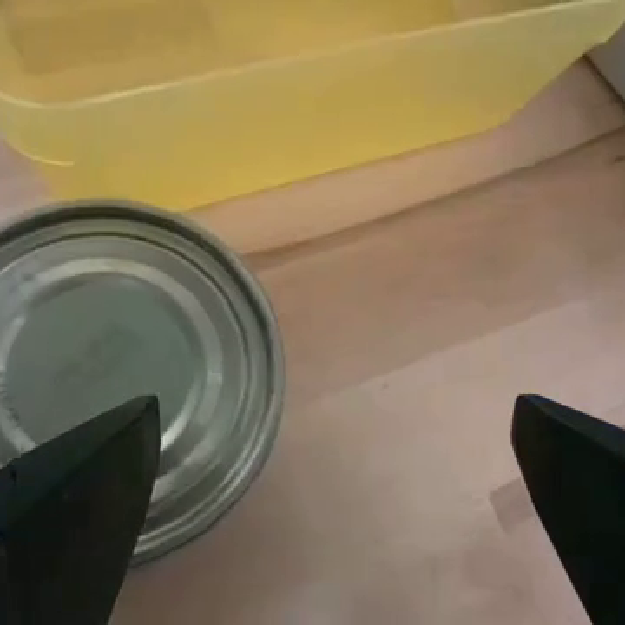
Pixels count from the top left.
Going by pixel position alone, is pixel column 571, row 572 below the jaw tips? yes
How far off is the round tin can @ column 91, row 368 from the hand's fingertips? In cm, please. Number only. 5.2
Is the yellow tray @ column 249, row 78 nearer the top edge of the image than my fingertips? yes
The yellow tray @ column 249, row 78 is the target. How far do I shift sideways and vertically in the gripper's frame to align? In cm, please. 1.9 left, 6.2 up
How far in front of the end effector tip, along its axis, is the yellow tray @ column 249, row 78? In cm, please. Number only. 3.4
